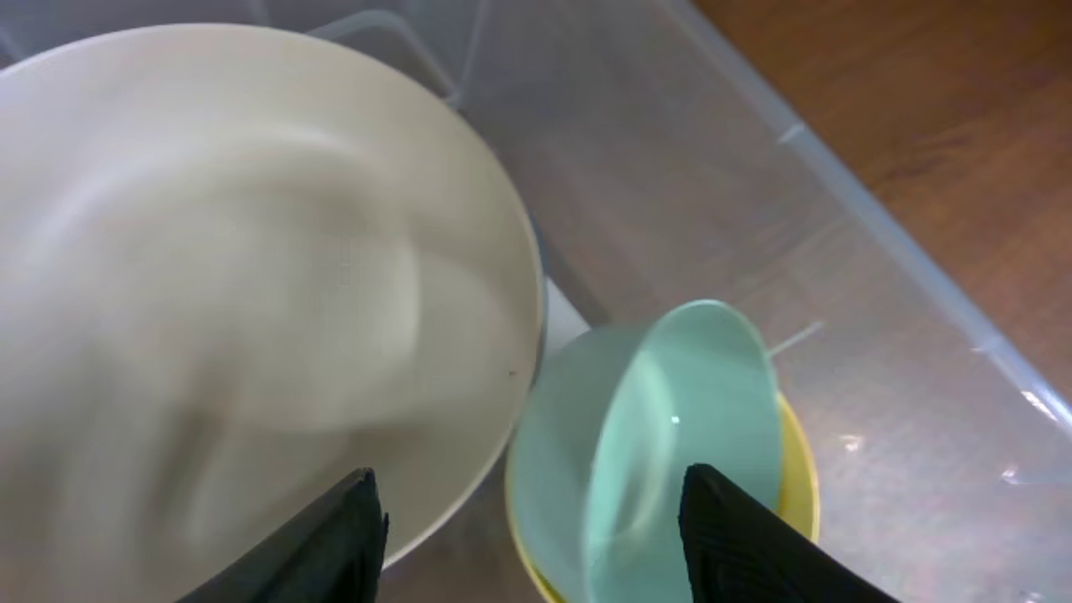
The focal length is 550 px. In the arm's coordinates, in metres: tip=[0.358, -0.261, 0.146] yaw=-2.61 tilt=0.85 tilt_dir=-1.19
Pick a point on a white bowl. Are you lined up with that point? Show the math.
White bowl: pixel (273, 315)
Going straight down, the gripper lands at: (475, 510)
Gap right in the picture: about -0.089 m
Gap up in the picture: about 0.074 m
Picture right, in the arm's axes = (cos(yaw), sin(yaw)) = (cos(-2.61), sin(-2.61)) = (-0.862, -0.507)
Picture up, in the arm's axes = (-sin(yaw), cos(yaw)) = (0.507, -0.862)
Move = gap right * picture right + gap up * picture up = -0.089 * (-0.862, -0.507) + 0.074 * (0.507, -0.862) = (0.114, -0.019) m
Goal = tip + move = (0.358, -0.261) + (0.114, -0.019) = (0.472, -0.280) m
Distance to move = sqrt(0.114^2 + (-0.019)^2) = 0.116 m
Lined up (within 0.02 m)? 0.116 >= 0.02, so no
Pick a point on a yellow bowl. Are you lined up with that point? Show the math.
Yellow bowl: pixel (798, 496)
Going straight down, the gripper lands at: (475, 510)
Gap right in the picture: about 0.121 m
Gap up in the picture: about 0.006 m
Picture right, in the arm's axes = (cos(yaw), sin(yaw)) = (cos(-2.61), sin(-2.61)) = (-0.862, -0.507)
Picture up, in the arm's axes = (-sin(yaw), cos(yaw)) = (0.507, -0.862)
Move = gap right * picture right + gap up * picture up = 0.121 * (-0.862, -0.507) + 0.006 * (0.507, -0.862) = (-0.101, -0.067) m
Goal = tip + move = (0.358, -0.261) + (-0.101, -0.067) = (0.257, -0.328) m
Distance to move = sqrt((-0.101)^2 + (-0.067)^2) = 0.121 m
Lined up (within 0.02 m)? 0.121 >= 0.02, so no
